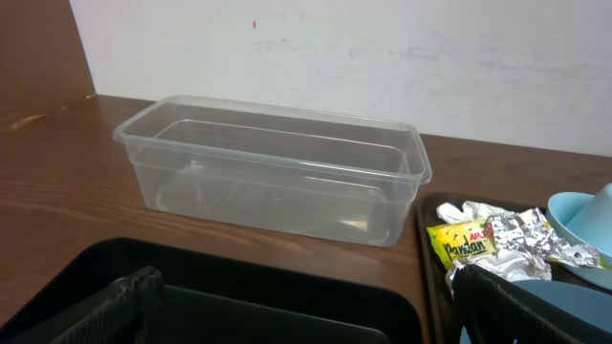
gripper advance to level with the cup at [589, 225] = 18.4 centimetres
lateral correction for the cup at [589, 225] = right
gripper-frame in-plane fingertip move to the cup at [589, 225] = right 28.3 centimetres and down 11.1 centimetres
